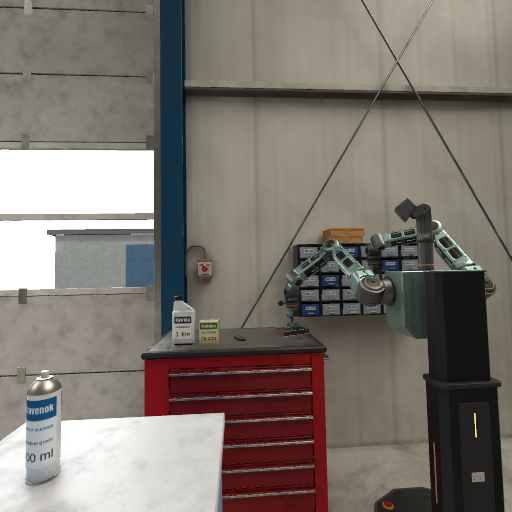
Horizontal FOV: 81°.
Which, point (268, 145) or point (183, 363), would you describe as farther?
point (268, 145)

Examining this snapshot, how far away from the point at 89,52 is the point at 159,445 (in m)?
2.877

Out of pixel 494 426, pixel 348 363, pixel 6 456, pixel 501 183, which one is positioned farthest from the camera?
pixel 501 183

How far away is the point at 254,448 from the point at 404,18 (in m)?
3.234

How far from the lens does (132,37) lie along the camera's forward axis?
2.397m

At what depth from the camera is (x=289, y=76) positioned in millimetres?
2335

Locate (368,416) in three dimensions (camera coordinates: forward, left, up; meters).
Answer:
(2.240, -0.847, -1.208)

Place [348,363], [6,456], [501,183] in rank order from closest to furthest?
[6,456], [348,363], [501,183]

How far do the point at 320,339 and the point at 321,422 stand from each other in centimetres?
93.5

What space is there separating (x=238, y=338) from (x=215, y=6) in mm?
2516

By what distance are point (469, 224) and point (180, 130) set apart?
2.333 metres

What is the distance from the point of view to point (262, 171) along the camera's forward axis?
7.490 feet

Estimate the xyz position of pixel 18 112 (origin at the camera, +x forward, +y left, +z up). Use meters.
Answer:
(2.309, 1.843, 1.114)

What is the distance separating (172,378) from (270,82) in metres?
2.111

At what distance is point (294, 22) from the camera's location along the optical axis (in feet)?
7.745

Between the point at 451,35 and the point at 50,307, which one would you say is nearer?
the point at 50,307

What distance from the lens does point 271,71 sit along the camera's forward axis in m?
2.328

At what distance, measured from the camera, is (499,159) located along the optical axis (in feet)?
7.923

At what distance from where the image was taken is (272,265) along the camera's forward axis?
2.251m

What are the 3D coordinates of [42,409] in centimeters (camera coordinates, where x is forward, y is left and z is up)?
(57.3, 41.1, -29.6)

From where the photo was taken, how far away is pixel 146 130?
7.764 feet

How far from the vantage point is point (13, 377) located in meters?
2.209

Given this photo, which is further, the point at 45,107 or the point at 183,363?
the point at 45,107
